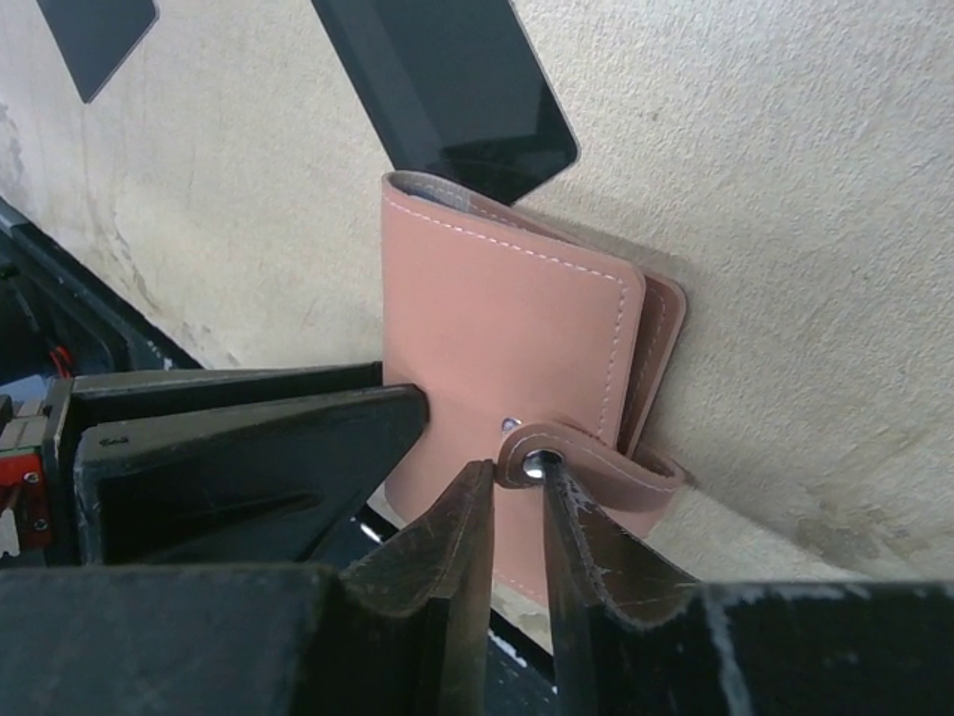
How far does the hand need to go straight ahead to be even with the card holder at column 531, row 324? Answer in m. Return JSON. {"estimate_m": 0.02}
